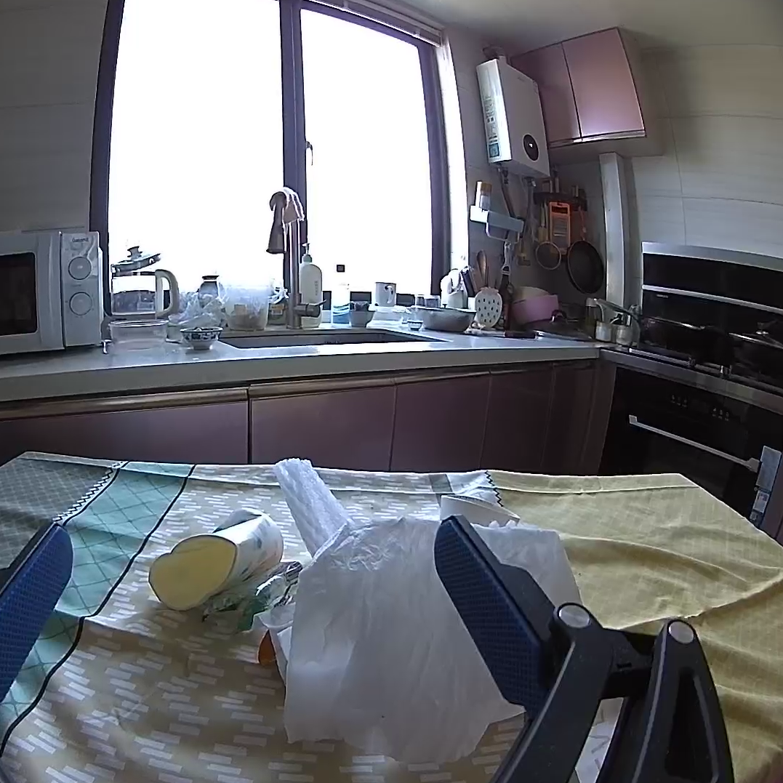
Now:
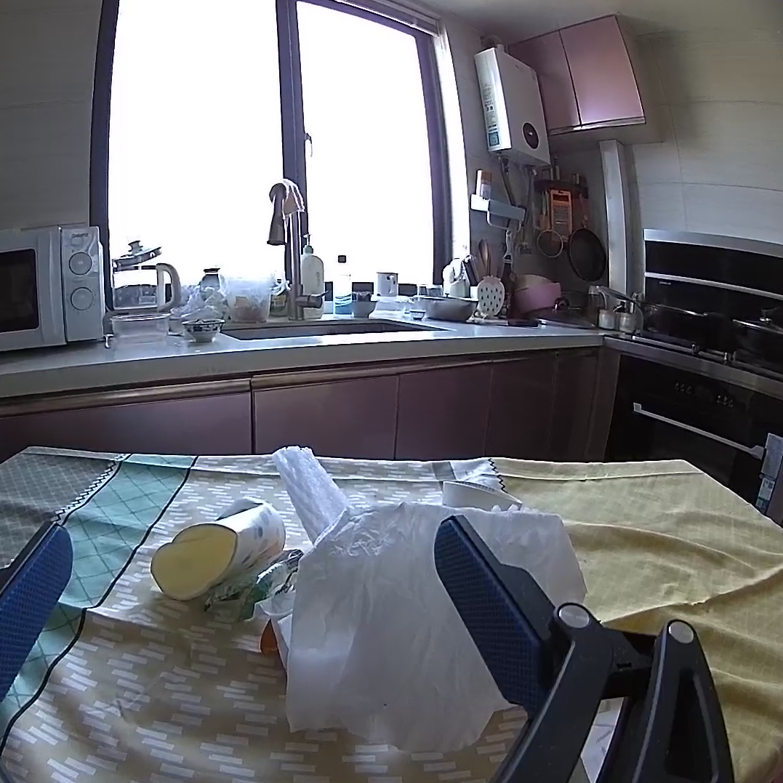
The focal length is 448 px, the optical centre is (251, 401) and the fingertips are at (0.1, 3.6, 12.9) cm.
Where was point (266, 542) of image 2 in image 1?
[264, 554]
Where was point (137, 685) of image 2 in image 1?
[135, 694]
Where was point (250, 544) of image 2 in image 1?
[249, 556]
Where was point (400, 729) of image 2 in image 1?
[398, 741]
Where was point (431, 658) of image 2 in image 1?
[430, 671]
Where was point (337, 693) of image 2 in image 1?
[335, 705]
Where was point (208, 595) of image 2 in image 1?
[206, 605]
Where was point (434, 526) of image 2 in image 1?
[433, 534]
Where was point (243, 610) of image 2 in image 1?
[242, 621]
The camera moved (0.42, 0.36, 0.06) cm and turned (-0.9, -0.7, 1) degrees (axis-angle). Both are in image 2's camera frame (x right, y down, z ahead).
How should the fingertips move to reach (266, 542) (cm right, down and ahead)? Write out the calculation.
Match in image 1: (264, 554)
Lens distortion: small
With the camera's turn undone = (264, 554) rotated by (0.9, 0.7, -1) degrees = (272, 546)
Shift in x = 272 - 266 = 6 px, too small to triangulate
Depth by eye ≈ 28.8 cm
Right of the camera ≈ 1.0 cm
Down from the camera ≈ 9.4 cm
From the fingertips = (right, down, depth) - fingertips = (1.0, 9.4, 28.8) - (0.1, 3.6, 12.9) = (0.9, 5.8, 15.9) cm
Between the fingers? no
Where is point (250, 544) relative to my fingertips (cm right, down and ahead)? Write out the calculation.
Match in image 1: (249, 556)
Lens distortion: small
With the camera's turn undone = (249, 556) rotated by (0.9, 0.7, -1) degrees = (257, 548)
Shift in x = 257 - 250 = 7 px, too small to triangulate
Depth by eye ≈ 27.4 cm
Right of the camera ≈ -0.1 cm
Down from the camera ≈ 9.1 cm
From the fingertips = (right, down, depth) - fingertips = (-0.1, 9.1, 27.4) - (0.1, 3.6, 12.9) = (-0.2, 5.5, 14.5) cm
Between the fingers? no
